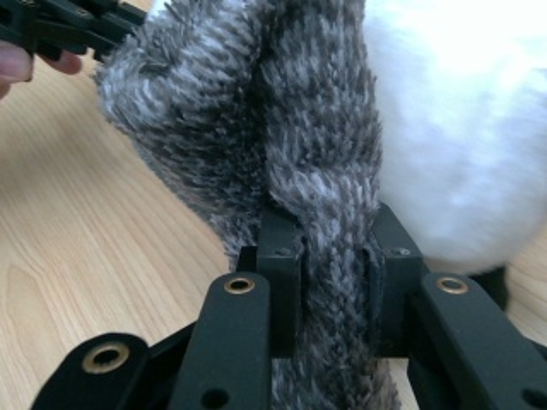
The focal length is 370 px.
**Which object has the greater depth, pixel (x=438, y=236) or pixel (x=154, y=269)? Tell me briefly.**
I think pixel (x=154, y=269).

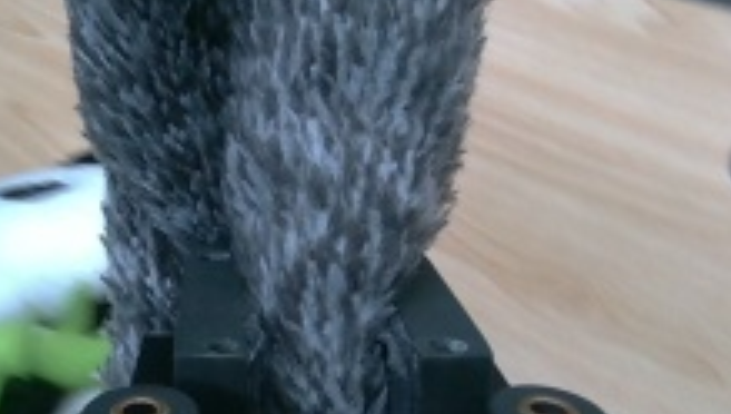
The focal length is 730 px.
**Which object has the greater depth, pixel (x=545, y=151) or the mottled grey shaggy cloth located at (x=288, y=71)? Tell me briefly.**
I think pixel (x=545, y=151).

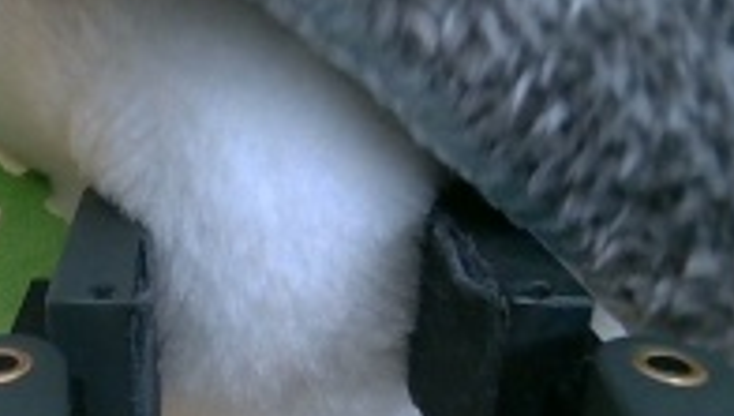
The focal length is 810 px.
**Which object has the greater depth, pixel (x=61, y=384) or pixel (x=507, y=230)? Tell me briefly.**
I think pixel (x=507, y=230).

